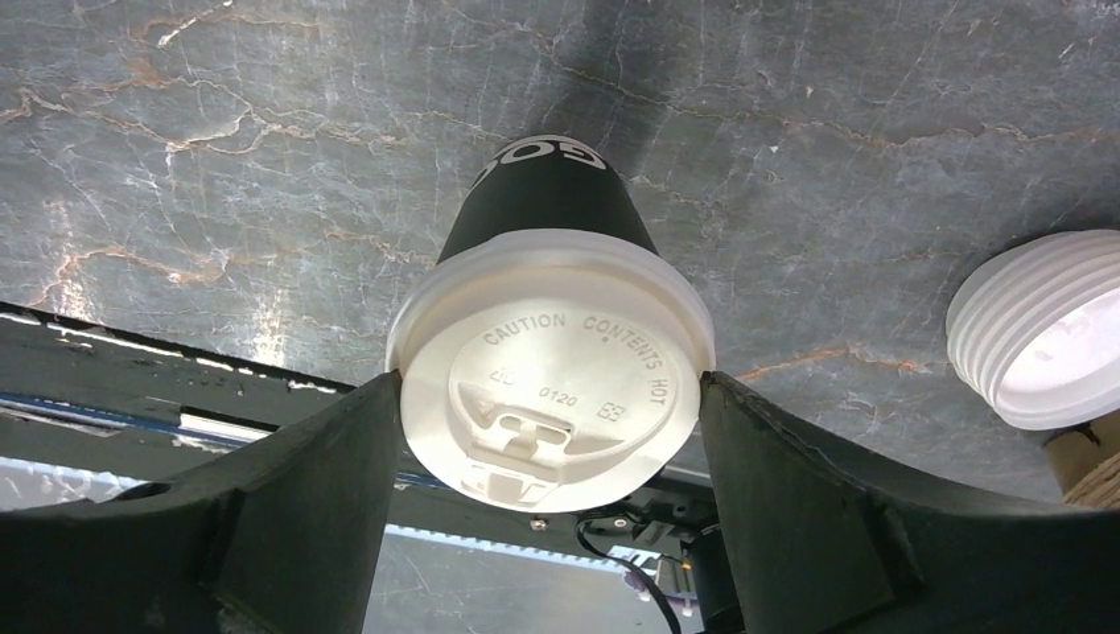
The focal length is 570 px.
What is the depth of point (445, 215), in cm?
24.5
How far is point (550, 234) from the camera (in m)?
0.131
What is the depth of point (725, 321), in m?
0.287
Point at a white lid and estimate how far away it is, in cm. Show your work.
Pixel: (554, 342)
Endpoints: (400, 371), (705, 371)
Apparent size = 705 - 400 = 305 px
Real size ≈ 7.3 cm
Depth = focal length * real size / apparent size = 570 * 7.3 / 305 = 13.6 cm
